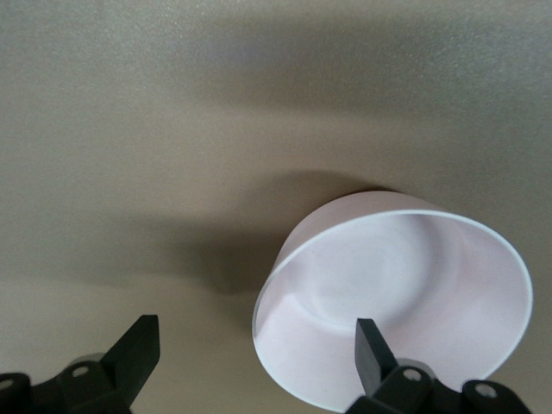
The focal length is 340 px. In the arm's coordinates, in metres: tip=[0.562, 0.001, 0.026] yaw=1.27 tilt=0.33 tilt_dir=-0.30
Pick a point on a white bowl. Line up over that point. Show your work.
White bowl: pixel (442, 284)
Spot straight below the gripper: (257, 337)
Error right in the image ≈ 0.101 m
Error up in the image ≈ 0.009 m
Image right, in the arm's axes = (cos(yaw), sin(yaw)) = (cos(1.27), sin(1.27)) = (0.296, 0.955)
Image up, in the arm's axes = (-sin(yaw), cos(yaw)) = (-0.955, 0.296)
Move = error right × image right + error up × image up = 0.101 × (0.296, 0.955) + 0.009 × (-0.955, 0.296) = (0.021, 0.099) m
New position = tip + move = (0.562, 0.001) + (0.021, 0.099) = (0.583, 0.100) m
Length of the move = √(0.021² + 0.099²) = 0.101 m
Lined up before moving (within 0.02 m)? 0.101 ≥ 0.02, so no
